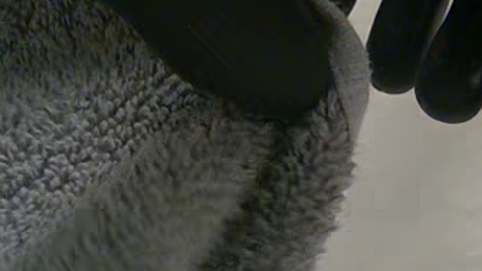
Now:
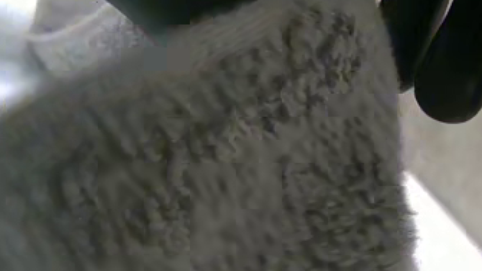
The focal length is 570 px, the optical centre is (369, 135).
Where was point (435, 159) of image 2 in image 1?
out of view
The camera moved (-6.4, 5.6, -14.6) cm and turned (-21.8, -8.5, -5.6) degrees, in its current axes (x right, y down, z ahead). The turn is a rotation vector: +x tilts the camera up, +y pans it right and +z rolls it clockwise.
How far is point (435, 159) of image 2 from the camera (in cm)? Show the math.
Same point in image 1: out of view, so can't triangulate
Depth ≈ 72.7 cm
